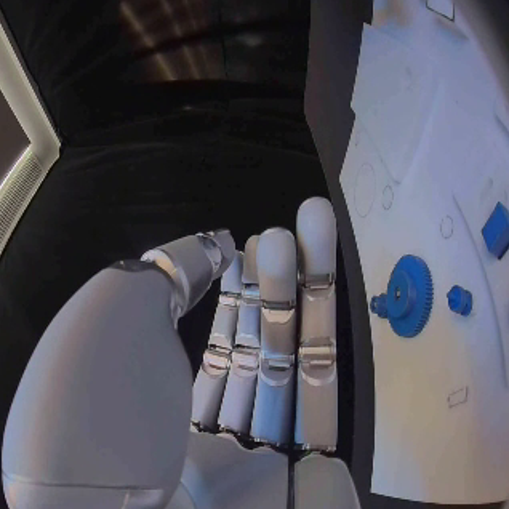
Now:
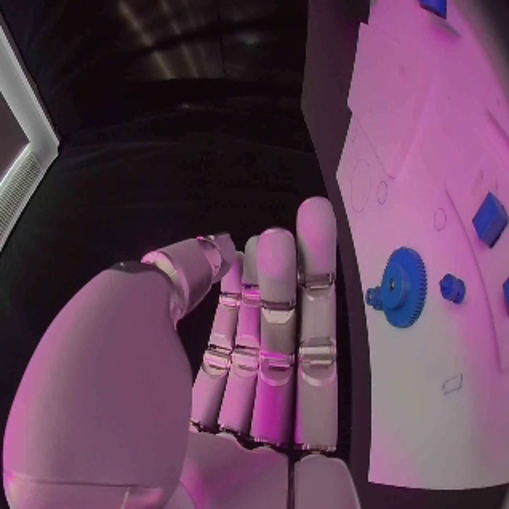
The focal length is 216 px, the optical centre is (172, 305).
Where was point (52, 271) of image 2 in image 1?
[53, 272]
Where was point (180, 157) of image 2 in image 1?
[181, 159]
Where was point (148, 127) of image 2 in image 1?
[149, 128]
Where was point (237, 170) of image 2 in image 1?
[239, 172]
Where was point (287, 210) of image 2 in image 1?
[287, 210]
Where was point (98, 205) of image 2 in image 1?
[99, 207]
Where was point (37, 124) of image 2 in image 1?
[39, 125]
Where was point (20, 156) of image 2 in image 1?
[21, 157]
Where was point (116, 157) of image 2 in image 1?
[117, 159]
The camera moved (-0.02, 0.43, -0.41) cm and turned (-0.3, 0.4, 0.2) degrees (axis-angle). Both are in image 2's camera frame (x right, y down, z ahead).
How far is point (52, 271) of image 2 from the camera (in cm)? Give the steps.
Same point in image 1: (53, 272)
Lens distortion: too large to triangulate
Estimated depth ≈ 90.9 cm
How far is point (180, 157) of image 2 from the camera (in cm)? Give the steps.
Same point in image 1: (181, 159)
Lens distortion: too large to triangulate
Estimated depth ≈ 94.2 cm
